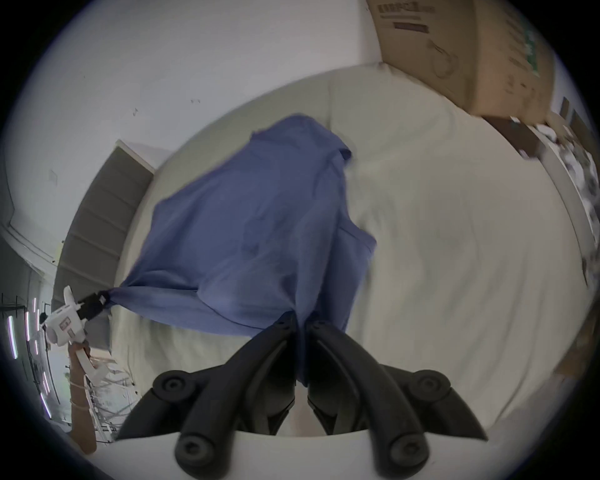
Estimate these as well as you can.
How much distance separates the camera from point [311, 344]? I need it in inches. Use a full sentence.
Point [311, 344] is at a depth of 3.1 inches.
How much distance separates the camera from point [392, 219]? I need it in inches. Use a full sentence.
Point [392, 219] is at a depth of 8.6 inches.
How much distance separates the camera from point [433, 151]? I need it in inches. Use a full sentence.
Point [433, 151] is at a depth of 9.2 inches.
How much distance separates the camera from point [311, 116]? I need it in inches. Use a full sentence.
Point [311, 116] is at a depth of 15.9 inches.
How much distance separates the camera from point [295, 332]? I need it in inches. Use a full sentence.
Point [295, 332] is at a depth of 3.3 inches.
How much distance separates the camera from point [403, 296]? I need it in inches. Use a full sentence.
Point [403, 296] is at a depth of 7.0 inches.
